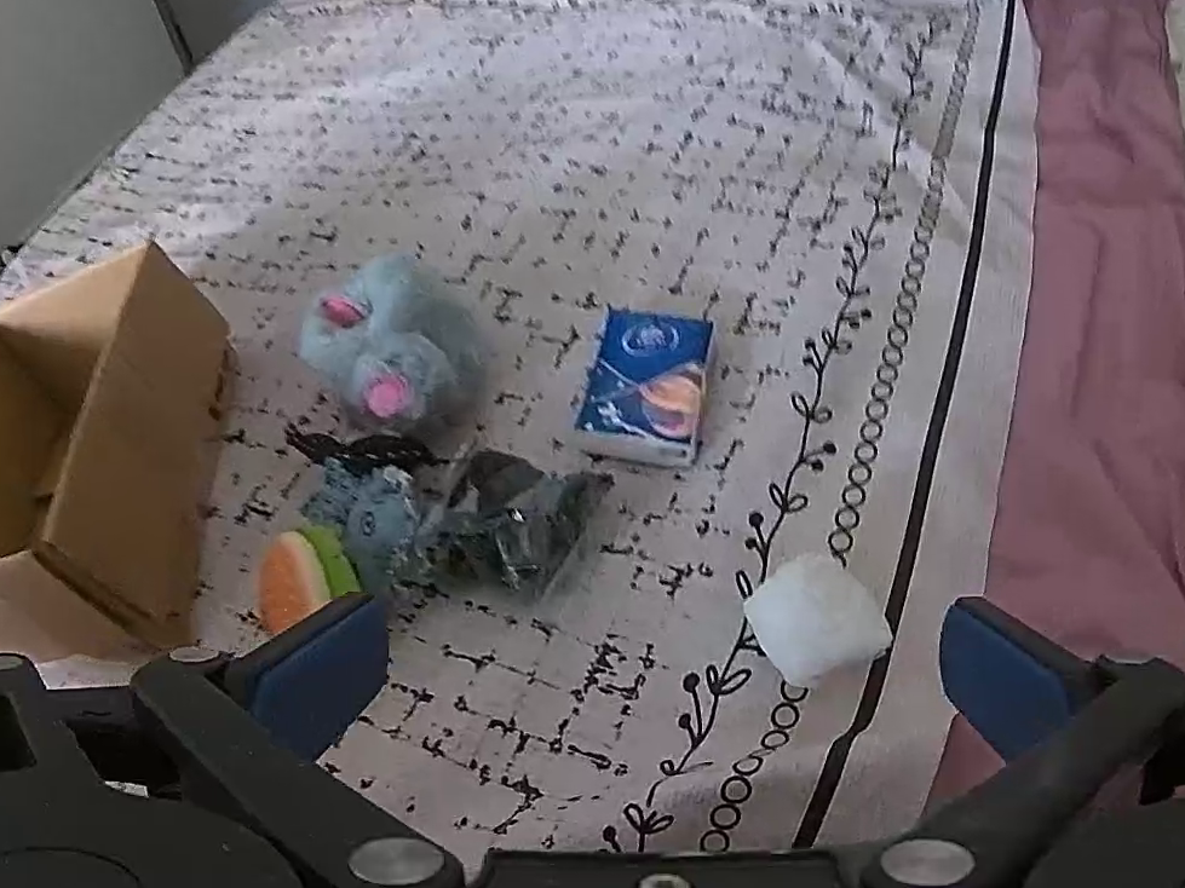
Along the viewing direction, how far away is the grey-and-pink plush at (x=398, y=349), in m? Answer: 0.392 m.
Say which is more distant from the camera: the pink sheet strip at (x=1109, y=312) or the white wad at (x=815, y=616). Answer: The pink sheet strip.
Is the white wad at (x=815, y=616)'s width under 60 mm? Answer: Yep.
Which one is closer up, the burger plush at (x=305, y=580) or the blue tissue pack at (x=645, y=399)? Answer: The burger plush.
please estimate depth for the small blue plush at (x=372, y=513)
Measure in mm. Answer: 362 mm.
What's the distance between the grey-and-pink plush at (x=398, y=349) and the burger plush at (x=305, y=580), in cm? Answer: 11.2 cm.
